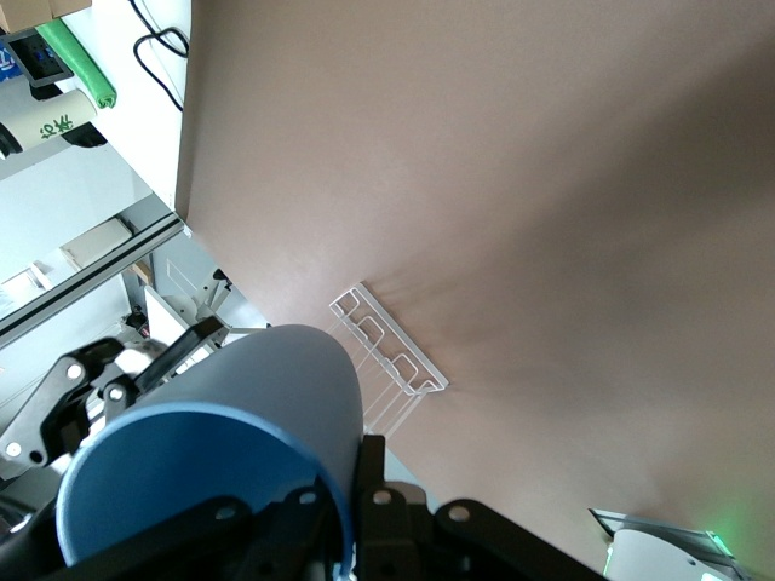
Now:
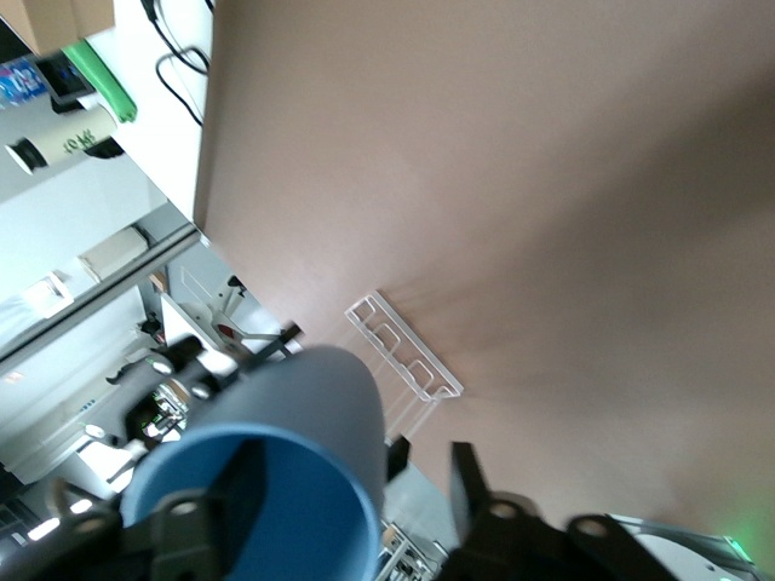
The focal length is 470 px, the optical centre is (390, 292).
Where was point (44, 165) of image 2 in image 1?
[19, 150]
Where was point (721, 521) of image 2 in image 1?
[703, 516]
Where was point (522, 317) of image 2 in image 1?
[507, 310]
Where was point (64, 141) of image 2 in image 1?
[41, 126]
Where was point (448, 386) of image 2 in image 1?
[433, 380]
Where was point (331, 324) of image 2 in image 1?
[315, 317]
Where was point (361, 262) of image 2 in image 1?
[345, 253]
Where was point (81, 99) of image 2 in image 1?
[59, 83]
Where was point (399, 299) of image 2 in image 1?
[383, 291]
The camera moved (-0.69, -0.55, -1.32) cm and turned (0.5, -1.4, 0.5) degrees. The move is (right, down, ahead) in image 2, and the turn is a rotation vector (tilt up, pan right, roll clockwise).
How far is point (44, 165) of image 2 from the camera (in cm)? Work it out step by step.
Match in image 1: (19, 150)
Lens distortion: small
Corrected for the turn = (19, 150) rotated by (-0.5, 1.4, -0.5) degrees = (37, 160)
Shift in x = 37 - 44 = -7 px, too small to triangulate
Estimated depth ~ 102.6 cm
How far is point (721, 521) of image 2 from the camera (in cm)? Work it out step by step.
Match in image 1: (703, 516)
Lens distortion: small
Corrected for the turn = (703, 516) rotated by (-0.5, 1.4, -0.5) degrees = (723, 522)
Shift in x = 723 - 721 = 2 px, too small to triangulate
Estimated depth ~ 58.3 cm
